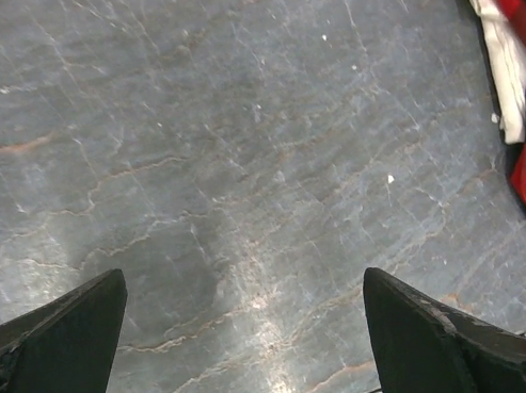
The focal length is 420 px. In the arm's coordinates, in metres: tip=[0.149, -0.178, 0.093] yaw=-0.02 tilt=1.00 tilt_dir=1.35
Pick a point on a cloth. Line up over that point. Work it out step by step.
Cloth: pixel (511, 61)
Spot straight below the gripper: (201, 275)
Error right in the picture ≈ 0.204 m
Error up in the picture ≈ 0.138 m
Picture right, in the arm's axes = (cos(yaw), sin(yaw)) = (cos(-0.02), sin(-0.02)) = (1.000, -0.020)
Picture up, in the arm's axes = (-sin(yaw), cos(yaw)) = (0.020, 1.000)
Move = error right * picture right + error up * picture up = 0.204 * (1.000, -0.020) + 0.138 * (0.020, 1.000) = (0.207, 0.134) m
Goal = tip + move = (0.149, -0.178) + (0.207, 0.134) = (0.356, -0.044) m
Length of the move = sqrt(0.207^2 + 0.134^2) = 0.247 m
Already lined up (within 0.02 m)? 0.247 >= 0.02, so no
